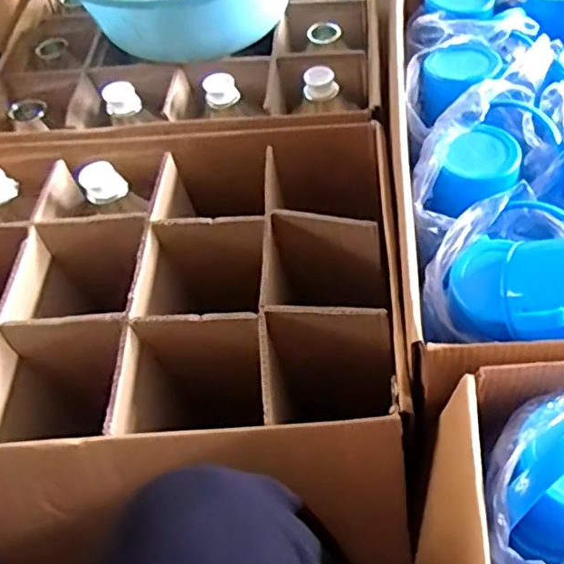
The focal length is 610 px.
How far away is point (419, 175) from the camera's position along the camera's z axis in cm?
68.7

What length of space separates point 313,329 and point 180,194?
298 mm

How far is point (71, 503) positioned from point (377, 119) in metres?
0.597

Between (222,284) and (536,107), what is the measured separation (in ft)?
1.537

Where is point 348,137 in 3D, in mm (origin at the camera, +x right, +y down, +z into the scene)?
(109, -226, 961)

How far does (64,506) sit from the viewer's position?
0.676m

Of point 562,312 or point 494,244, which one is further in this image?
point 494,244

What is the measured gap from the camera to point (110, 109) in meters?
0.960

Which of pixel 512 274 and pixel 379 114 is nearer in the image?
pixel 512 274

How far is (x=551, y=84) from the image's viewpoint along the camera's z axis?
726 mm

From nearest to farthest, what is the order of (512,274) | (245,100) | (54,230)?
1. (512,274)
2. (54,230)
3. (245,100)

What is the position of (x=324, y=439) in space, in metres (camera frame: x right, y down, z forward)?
(0.044, 0.152, 0.591)

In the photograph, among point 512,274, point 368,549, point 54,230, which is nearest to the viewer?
point 512,274

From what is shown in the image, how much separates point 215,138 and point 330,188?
22.6 centimetres

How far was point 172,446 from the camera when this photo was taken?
62.4cm

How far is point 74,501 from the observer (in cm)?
67.3

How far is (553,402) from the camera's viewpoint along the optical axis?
1.601 ft

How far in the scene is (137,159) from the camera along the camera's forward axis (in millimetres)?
912

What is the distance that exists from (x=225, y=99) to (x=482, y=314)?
1.730ft

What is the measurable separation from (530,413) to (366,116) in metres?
0.504

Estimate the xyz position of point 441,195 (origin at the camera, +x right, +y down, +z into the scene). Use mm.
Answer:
(201, -107, 746)

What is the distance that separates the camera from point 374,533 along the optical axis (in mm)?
608

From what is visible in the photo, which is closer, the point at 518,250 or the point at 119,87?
the point at 518,250
